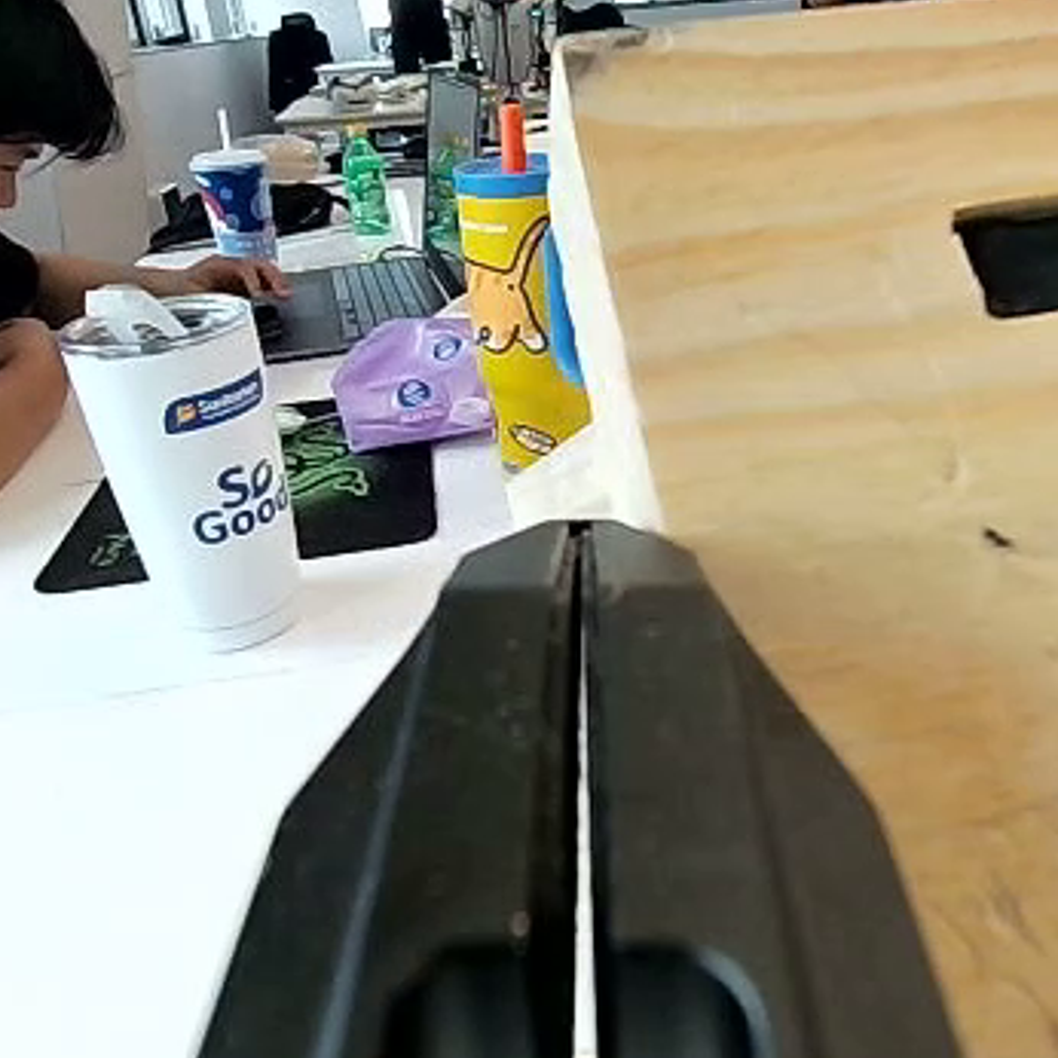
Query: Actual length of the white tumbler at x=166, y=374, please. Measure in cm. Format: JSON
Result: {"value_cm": 18.3}
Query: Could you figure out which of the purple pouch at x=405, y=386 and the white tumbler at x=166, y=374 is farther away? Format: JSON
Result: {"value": "purple pouch"}
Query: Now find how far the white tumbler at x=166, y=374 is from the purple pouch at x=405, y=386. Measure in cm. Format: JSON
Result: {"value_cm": 27.1}
